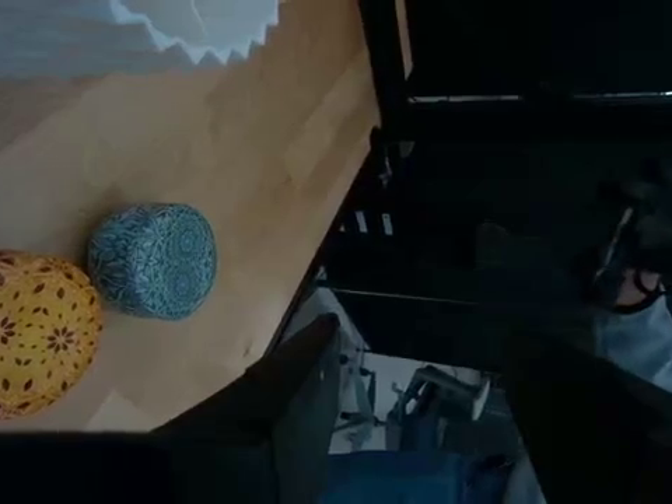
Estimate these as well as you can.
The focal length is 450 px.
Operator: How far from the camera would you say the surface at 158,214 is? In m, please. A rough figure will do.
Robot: 0.23 m
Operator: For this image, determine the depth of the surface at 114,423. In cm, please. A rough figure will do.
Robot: 27 cm
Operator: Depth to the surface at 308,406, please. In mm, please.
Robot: 73 mm
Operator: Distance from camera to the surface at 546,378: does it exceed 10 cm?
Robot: no
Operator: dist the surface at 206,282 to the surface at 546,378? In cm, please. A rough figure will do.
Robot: 22 cm
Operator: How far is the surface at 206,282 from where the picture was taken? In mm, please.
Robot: 264 mm
